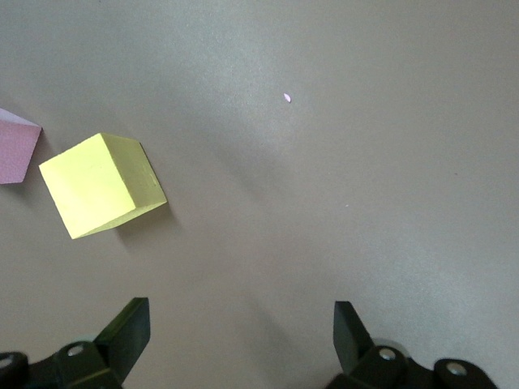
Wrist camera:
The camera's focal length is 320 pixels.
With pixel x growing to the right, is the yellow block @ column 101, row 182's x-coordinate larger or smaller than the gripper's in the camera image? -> Smaller.
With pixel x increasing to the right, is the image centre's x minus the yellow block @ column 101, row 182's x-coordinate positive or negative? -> Positive.
